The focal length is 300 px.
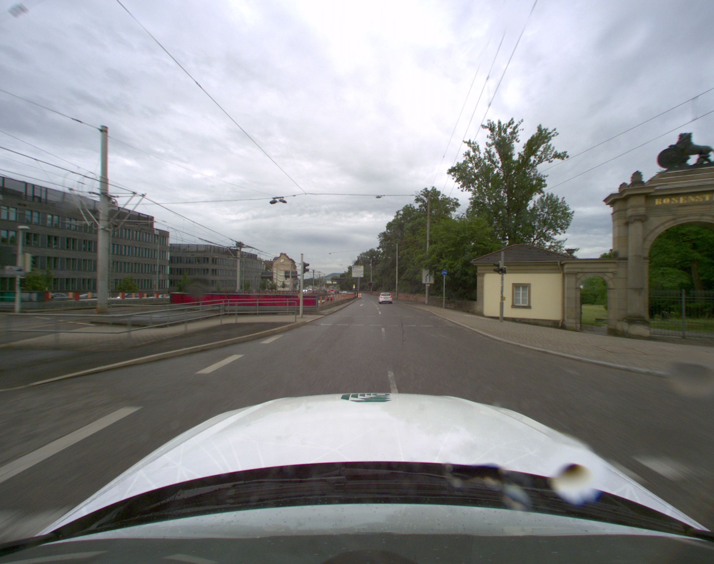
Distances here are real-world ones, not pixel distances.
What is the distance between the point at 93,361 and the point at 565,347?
9981 millimetres

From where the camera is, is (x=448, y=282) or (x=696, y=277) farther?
(x=696, y=277)

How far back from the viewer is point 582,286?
60.7 feet

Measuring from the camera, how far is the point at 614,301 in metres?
17.7

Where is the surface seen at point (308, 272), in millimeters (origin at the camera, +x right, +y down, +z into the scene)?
(-2467, -492, 15548)

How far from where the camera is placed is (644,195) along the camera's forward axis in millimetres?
16373

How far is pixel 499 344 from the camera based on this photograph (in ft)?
25.0

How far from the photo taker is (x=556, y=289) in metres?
20.5

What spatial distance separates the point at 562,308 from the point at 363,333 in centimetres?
1730

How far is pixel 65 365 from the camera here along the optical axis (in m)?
5.52

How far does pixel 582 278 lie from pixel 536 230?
62.7 ft

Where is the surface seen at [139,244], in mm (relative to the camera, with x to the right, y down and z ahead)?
(-50161, -8545, 69859)

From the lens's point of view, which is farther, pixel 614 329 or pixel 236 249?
pixel 236 249

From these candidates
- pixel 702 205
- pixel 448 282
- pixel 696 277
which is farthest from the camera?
pixel 696 277

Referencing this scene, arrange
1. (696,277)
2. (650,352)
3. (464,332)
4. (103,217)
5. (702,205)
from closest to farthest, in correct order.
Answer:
(650,352) → (464,332) → (702,205) → (103,217) → (696,277)

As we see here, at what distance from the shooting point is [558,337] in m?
8.54

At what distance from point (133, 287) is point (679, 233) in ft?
283

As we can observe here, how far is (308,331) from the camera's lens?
35.0 feet

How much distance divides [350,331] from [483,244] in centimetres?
2177

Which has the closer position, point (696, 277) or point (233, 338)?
point (233, 338)

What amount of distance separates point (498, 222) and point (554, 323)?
1708cm

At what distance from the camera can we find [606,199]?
1835cm

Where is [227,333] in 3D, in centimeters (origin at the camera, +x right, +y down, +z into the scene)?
(-433, 170, 1013)
